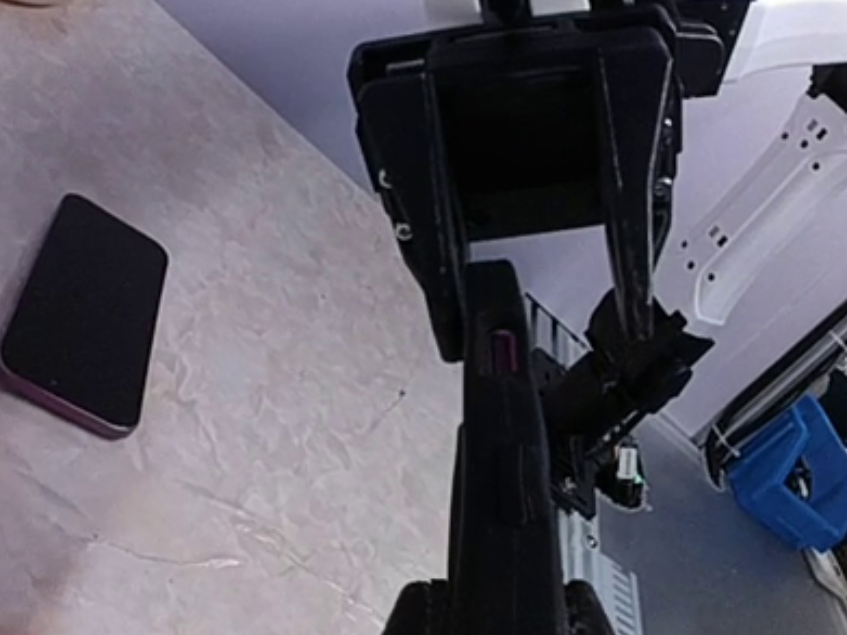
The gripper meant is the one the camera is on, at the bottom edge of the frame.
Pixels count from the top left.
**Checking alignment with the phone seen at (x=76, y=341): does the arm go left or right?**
left

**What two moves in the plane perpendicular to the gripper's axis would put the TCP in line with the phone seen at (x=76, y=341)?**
left by 18.5 cm, down by 9.3 cm

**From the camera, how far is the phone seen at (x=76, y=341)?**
approximately 31.1 cm

